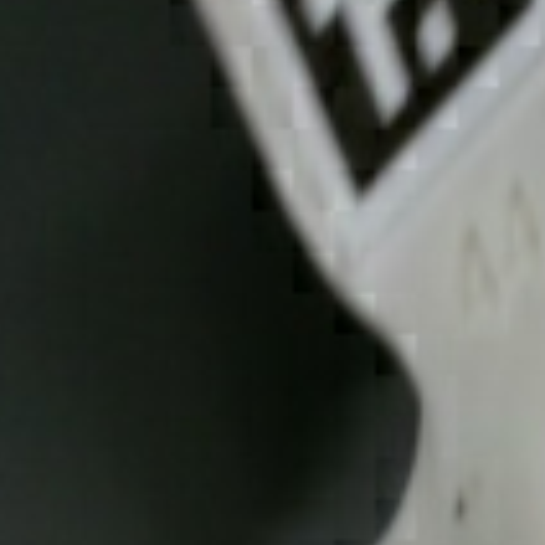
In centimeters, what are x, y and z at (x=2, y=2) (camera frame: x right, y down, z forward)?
(-3.5, -2.0, 11.3)

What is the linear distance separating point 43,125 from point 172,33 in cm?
1.9

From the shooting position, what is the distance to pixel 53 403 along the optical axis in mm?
123

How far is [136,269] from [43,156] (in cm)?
1.5

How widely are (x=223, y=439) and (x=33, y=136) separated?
3.6cm

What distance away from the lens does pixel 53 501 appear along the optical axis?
0.125 metres

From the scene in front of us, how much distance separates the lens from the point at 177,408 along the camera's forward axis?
4.82 inches

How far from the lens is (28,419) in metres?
0.123

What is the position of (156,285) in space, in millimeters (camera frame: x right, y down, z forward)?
(-16, 1, 119)

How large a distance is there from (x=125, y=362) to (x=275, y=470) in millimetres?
23

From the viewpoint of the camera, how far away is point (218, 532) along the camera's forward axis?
0.412ft

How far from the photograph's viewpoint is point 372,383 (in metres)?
0.120

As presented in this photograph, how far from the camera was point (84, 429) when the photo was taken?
123mm

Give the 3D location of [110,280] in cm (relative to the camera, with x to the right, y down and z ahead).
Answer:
(-2.3, 0.1, 11.9)

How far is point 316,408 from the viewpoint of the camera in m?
0.121

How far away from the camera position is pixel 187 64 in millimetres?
113
